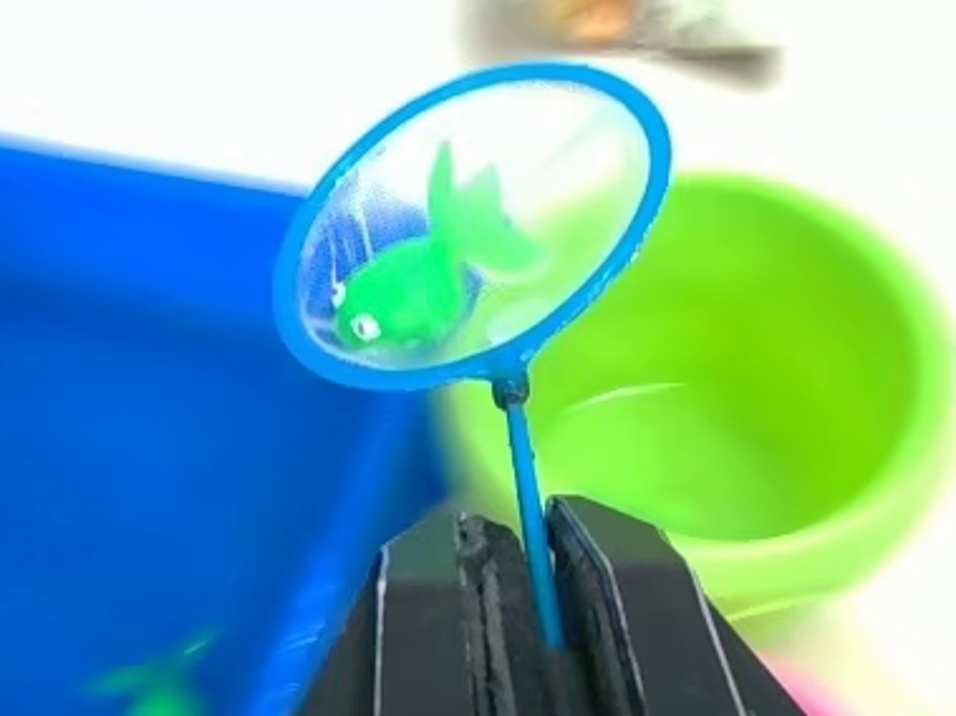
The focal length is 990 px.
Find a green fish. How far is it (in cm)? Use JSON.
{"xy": [402, 298], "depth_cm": 16.8}
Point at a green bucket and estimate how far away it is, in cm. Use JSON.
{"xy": [737, 381], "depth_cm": 27.4}
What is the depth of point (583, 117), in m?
0.168
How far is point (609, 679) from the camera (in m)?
0.067
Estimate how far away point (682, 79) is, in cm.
40.2
